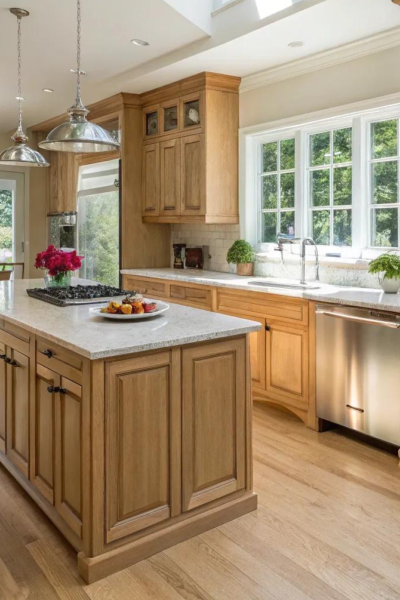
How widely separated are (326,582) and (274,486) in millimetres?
770

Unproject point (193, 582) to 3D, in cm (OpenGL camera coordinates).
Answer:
(-2, -103, -211)

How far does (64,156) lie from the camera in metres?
7.01

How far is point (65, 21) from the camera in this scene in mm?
3742

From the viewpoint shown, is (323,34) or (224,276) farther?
(224,276)

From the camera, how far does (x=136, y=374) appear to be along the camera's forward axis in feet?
7.01

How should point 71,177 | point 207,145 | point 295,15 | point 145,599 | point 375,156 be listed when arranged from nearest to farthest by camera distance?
1. point 145,599
2. point 295,15
3. point 375,156
4. point 207,145
5. point 71,177

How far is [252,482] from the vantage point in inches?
103

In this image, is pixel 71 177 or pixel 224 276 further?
pixel 71 177

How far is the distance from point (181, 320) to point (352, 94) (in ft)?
7.56

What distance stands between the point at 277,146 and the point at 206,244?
4.27ft

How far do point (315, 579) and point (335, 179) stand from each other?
2813 millimetres

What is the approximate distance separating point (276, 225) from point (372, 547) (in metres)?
2.86

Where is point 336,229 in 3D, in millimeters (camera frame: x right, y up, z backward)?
(1061, 550, -4071)

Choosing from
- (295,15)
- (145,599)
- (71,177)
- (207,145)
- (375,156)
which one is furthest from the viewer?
(71,177)

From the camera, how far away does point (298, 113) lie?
4181 millimetres

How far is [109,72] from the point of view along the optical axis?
4805mm

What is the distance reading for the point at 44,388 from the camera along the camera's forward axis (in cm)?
244

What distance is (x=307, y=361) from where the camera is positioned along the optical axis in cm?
358

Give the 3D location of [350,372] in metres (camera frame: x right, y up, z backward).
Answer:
(0.91, -0.43, -3.27)

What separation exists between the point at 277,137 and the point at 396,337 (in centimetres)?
226

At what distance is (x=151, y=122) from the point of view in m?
5.35

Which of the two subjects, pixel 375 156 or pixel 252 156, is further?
pixel 252 156
